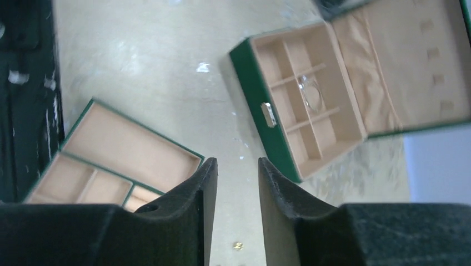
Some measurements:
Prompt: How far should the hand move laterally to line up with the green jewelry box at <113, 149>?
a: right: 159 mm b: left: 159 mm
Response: b

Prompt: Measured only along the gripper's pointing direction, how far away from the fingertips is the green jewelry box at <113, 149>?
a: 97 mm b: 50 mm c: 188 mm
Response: a

